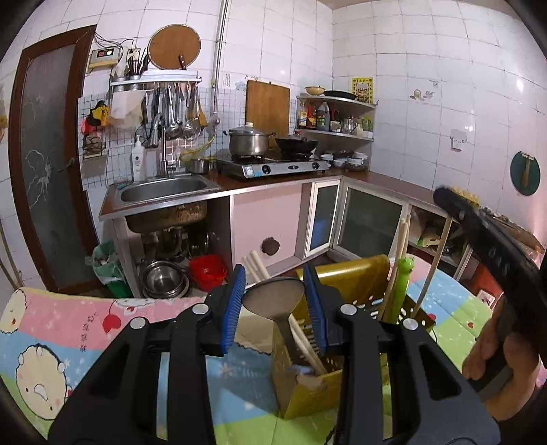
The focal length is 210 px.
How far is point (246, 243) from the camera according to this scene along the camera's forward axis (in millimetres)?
1225

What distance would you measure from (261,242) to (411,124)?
158.6 centimetres

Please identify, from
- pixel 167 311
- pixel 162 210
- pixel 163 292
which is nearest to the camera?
pixel 167 311

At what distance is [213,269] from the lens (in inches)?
47.12

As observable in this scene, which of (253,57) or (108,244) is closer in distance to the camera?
(108,244)

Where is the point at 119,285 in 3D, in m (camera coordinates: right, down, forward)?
(-0.820, 0.360, 0.867)

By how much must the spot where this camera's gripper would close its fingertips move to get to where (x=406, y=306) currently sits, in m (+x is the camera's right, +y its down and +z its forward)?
(0.149, 0.064, 0.057)

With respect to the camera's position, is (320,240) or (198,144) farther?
(320,240)

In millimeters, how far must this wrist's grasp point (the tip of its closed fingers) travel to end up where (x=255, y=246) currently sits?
1173

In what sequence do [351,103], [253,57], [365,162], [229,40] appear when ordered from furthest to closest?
[365,162] → [351,103] → [253,57] → [229,40]

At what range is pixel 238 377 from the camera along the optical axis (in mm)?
205

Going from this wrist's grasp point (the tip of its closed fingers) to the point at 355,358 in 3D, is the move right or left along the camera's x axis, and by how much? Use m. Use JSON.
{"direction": "right", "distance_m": 0.025}

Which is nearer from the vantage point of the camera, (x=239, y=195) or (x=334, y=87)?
(x=239, y=195)

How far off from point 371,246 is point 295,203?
653mm

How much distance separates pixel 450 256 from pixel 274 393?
1.398 metres

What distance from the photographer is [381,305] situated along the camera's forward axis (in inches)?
7.97

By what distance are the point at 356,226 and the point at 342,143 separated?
98.2 centimetres

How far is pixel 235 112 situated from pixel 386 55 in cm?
154.6

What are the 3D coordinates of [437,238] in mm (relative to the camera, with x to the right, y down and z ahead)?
(1081, 132, 1083)

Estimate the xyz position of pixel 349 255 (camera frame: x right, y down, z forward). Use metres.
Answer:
(0.603, 0.293, 1.582)

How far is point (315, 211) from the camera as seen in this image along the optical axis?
145.2 cm

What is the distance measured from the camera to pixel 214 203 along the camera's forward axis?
3.678ft

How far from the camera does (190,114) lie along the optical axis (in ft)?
3.820

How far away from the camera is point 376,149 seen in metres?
1.746

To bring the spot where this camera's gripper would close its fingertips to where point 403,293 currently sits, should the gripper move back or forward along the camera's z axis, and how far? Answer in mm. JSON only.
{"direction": "forward", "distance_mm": 59}

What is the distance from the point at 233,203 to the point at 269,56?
4.342 feet

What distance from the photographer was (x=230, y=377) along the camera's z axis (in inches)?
8.04
